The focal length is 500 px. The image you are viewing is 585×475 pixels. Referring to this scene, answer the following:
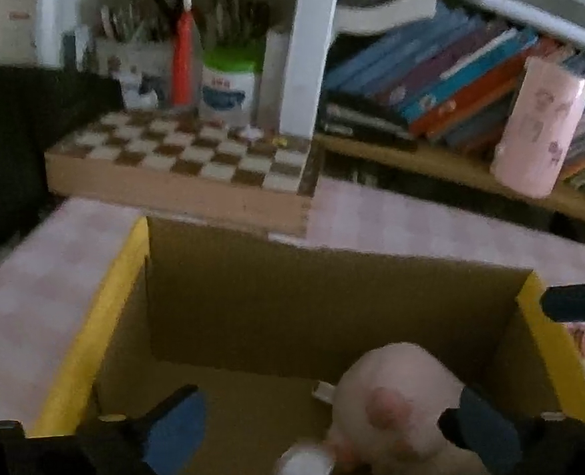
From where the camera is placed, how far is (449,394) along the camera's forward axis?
25.2 cm

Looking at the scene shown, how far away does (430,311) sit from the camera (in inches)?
11.30

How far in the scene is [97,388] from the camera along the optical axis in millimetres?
204

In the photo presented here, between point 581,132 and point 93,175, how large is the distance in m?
0.612

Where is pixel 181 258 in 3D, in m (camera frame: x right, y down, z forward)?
(-0.063, 0.012, 0.280)

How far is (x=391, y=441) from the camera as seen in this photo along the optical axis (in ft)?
0.780

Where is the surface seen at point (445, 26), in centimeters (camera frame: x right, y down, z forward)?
(18.6, -26.9, 56.6)

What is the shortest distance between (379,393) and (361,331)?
0.222 feet

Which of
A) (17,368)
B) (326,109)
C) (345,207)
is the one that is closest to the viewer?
(17,368)

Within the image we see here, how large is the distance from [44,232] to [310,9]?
0.357m

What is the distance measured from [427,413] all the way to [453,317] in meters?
0.073

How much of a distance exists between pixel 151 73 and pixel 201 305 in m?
0.538

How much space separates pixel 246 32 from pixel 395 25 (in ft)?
0.891

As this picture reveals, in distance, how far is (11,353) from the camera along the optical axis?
313 mm

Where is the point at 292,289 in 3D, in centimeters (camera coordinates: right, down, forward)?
(0.0, 3.0, 28.6)

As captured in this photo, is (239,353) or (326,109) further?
(326,109)

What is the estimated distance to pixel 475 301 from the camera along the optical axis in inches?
11.13

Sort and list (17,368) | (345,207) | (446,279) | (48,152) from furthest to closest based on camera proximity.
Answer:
1. (345,207)
2. (48,152)
3. (17,368)
4. (446,279)

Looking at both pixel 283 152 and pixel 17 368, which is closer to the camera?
pixel 17 368

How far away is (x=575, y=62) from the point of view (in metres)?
0.545

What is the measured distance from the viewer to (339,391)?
0.266 meters

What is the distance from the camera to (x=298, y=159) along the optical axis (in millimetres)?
524
